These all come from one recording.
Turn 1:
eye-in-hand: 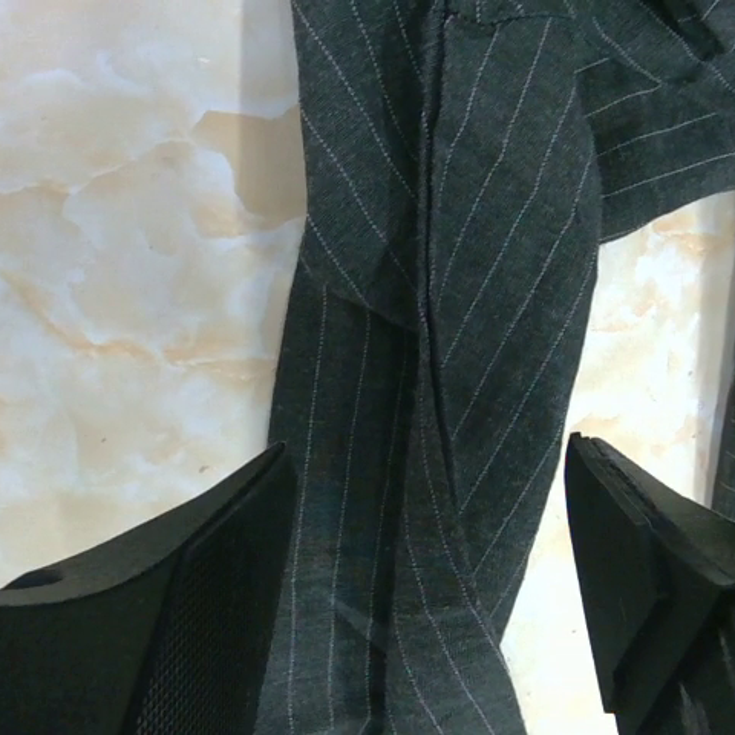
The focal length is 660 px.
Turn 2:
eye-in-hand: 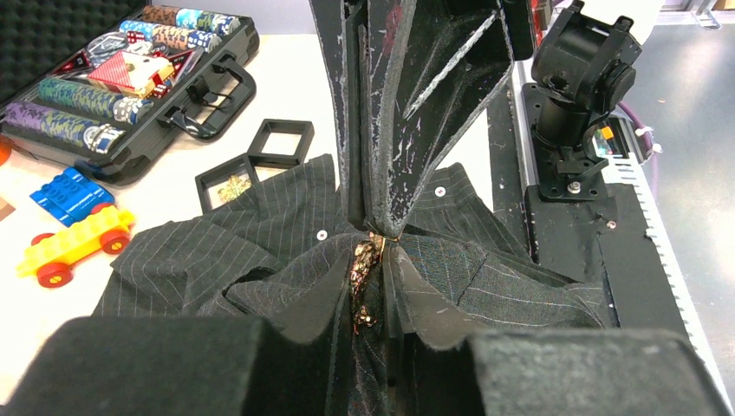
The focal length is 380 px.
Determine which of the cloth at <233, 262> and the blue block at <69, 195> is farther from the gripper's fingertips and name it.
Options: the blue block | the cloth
the blue block
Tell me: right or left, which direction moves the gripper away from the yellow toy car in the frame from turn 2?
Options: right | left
right
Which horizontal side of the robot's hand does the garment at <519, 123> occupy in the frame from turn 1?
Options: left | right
right
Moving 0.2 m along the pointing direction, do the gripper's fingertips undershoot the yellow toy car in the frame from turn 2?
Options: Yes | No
No
